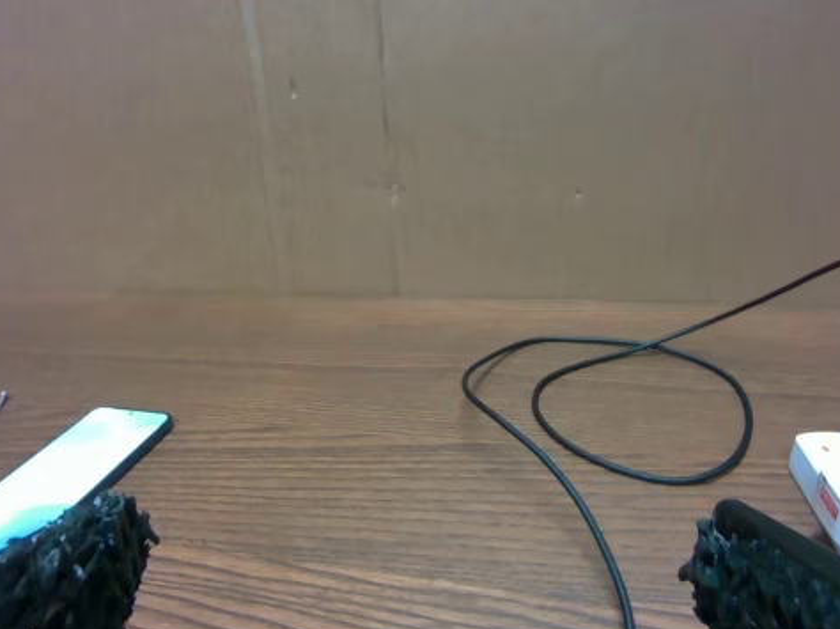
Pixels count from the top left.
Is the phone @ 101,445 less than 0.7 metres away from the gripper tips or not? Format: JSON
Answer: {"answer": true}
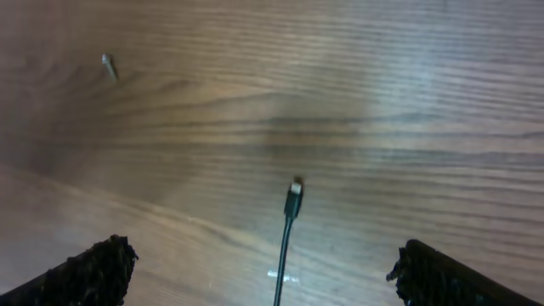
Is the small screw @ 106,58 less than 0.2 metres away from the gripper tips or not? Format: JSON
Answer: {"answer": false}
